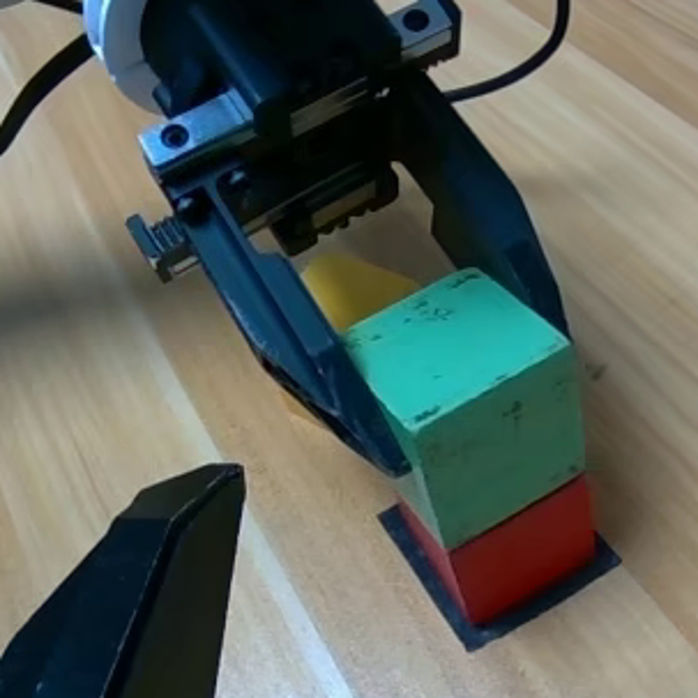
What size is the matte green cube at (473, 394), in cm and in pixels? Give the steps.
Physical size: about 5.8 cm
Endpoints: (421, 290), (527, 502)
Size in pixels = sqrt((527 - 421)^2 + (502 - 290)^2) = 237 px
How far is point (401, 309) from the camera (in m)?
0.218
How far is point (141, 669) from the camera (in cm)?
8.7
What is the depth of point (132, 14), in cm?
23.0
